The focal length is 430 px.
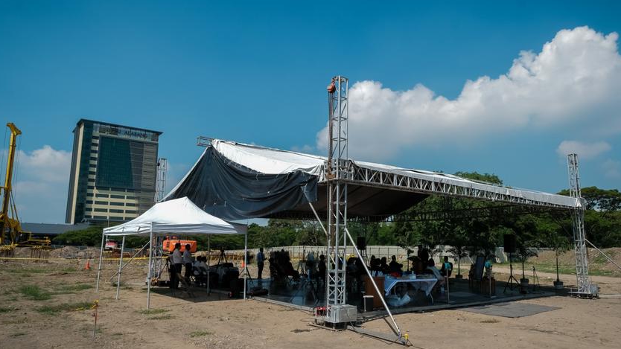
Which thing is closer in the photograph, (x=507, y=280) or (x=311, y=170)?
(x=311, y=170)

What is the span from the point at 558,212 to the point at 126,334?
13.7 meters

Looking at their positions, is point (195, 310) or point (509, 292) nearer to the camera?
point (195, 310)

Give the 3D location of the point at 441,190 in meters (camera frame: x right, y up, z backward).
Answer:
(3.21, -0.38, -10.60)

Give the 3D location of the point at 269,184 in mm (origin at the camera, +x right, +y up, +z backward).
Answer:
(-946, -246, -10156)

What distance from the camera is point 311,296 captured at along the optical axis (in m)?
12.2

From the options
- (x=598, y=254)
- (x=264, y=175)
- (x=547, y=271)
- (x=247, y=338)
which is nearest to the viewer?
(x=247, y=338)

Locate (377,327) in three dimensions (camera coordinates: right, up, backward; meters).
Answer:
(1.26, -2.88, -8.20)

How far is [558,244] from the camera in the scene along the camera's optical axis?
3489cm

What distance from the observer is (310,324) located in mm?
8426

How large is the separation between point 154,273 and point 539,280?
57.6ft

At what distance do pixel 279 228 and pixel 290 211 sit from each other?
34.0 metres

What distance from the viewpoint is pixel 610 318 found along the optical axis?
973 centimetres

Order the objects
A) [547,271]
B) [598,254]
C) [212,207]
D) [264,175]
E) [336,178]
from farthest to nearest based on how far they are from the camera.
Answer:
[598,254] > [547,271] > [212,207] > [264,175] > [336,178]

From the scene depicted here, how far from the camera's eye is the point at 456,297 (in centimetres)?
1268

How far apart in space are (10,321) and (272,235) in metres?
40.8

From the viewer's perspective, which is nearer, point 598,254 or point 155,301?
point 155,301

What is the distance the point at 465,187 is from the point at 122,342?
8.23 m

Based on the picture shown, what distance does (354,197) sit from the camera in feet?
46.1

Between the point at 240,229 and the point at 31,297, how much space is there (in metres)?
5.71

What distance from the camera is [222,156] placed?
1216cm

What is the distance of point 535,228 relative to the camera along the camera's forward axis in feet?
89.2

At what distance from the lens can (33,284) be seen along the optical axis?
14.5 m
